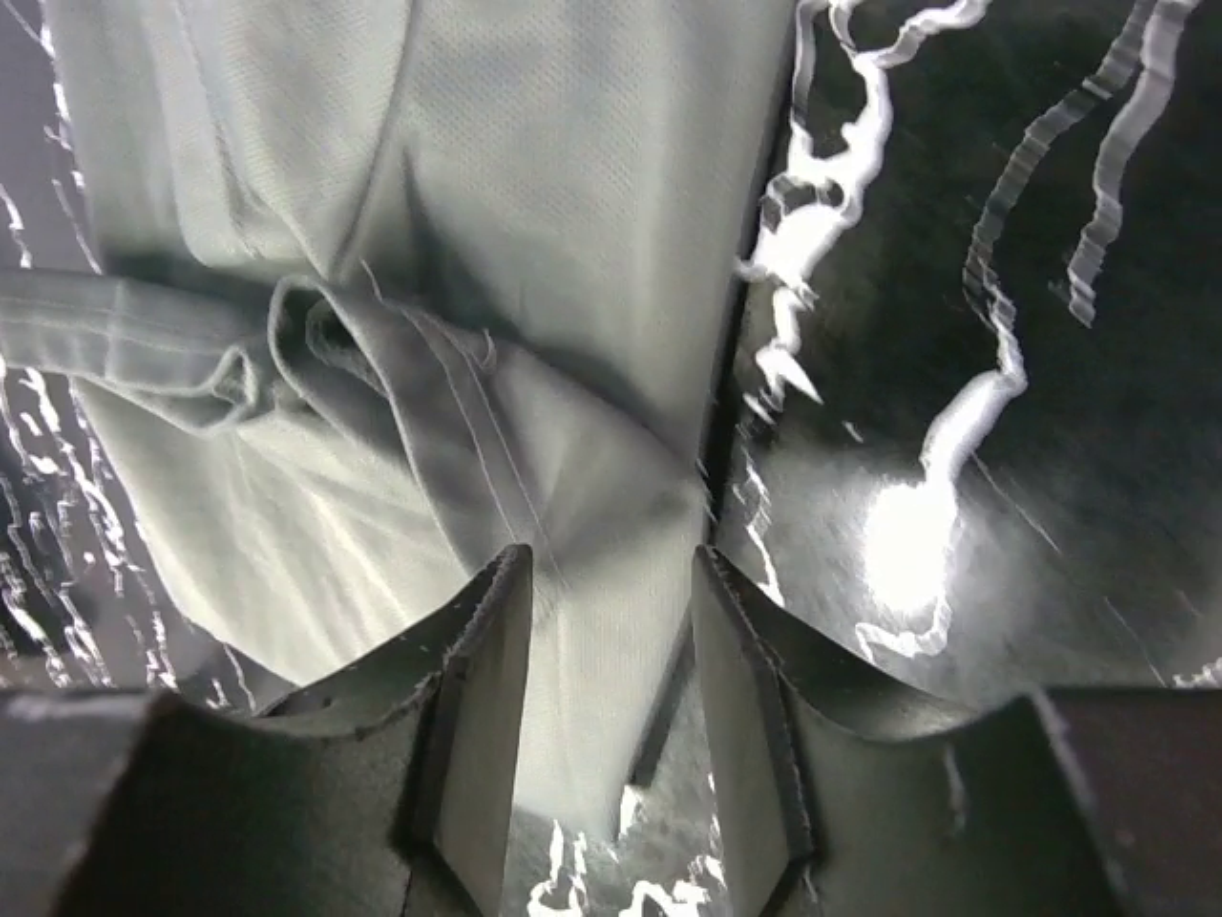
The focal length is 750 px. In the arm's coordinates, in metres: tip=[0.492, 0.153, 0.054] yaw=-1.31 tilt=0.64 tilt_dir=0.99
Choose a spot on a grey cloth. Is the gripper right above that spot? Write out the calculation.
Grey cloth: at (417, 239)
Where the gripper would land: (662, 509)
Offset right in the image ≈ -0.065 m
Offset up in the image ≈ 0.057 m
Image right, in the arm's axes = (cos(yaw), sin(yaw)) = (cos(-1.31), sin(-1.31)) = (0.258, -0.966)
Image up, in the arm's axes = (-sin(yaw), cos(yaw)) = (0.966, 0.258)
Move = offset right · image right + offset up · image up = -0.065 · (0.258, -0.966) + 0.057 · (0.966, 0.258) = (0.038, 0.077) m
Goal = tip + move = (0.492, 0.153) + (0.038, 0.077) = (0.530, 0.230) m
Distance to move = √(0.038² + 0.077²) = 0.086 m
Lined up (within 0.02 m)? 0.086 ≥ 0.02, so no
